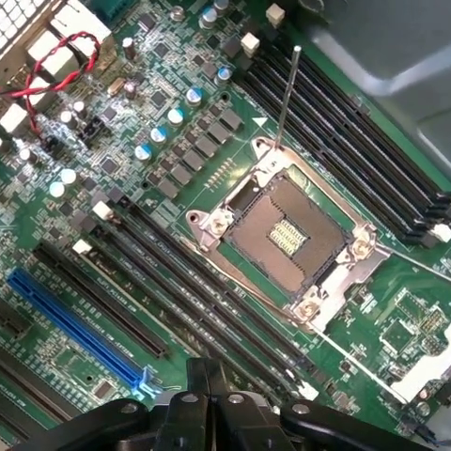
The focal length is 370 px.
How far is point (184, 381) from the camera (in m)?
0.213
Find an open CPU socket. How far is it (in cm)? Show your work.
Pixel: (286, 236)
Endpoints: (232, 189), (346, 289)
Size in the image = sqrt((346 - 232)^2 + (289 - 189)^2) = 152 px
Real size: about 8.6 cm
Distance = focal length * real size / size in the image = 370 * 8.6 / 152 = 20.9 cm
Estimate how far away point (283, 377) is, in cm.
21.3
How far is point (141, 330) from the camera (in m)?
0.202
